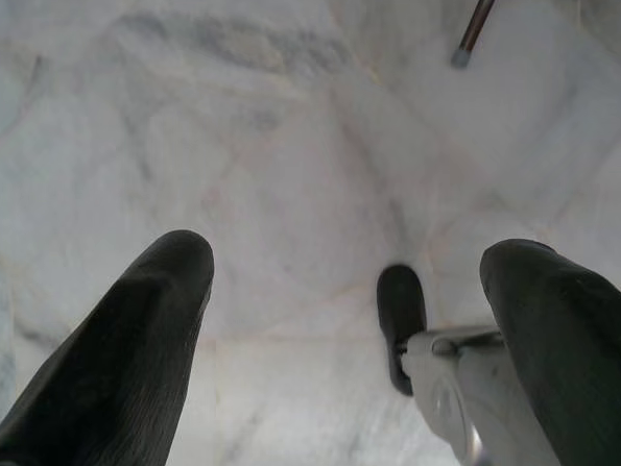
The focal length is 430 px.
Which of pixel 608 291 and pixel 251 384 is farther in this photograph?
pixel 251 384

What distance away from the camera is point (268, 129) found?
649 mm

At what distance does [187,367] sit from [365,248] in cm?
55.5

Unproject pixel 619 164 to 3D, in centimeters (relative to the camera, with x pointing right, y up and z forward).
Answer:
(46.5, 10.4, 62.5)

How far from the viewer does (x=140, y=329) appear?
6.4cm

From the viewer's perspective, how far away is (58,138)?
0.67 metres

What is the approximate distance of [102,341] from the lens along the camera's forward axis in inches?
2.44

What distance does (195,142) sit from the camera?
2.146 feet

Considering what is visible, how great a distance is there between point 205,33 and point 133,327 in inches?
27.43

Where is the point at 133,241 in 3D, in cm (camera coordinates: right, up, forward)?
(-26.9, -1.3, 65.2)

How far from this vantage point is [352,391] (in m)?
0.62

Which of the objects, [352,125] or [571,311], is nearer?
[571,311]

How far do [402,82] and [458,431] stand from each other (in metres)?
0.52

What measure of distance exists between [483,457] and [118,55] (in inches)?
28.14

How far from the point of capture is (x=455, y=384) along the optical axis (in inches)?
11.03

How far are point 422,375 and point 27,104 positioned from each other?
2.302 ft

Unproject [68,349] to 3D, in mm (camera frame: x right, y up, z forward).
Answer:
(-35, -17, 62)

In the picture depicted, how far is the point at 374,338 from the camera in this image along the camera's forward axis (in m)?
0.62

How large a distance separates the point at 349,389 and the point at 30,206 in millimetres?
559

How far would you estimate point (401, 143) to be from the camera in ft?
2.09

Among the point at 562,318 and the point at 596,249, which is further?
the point at 596,249
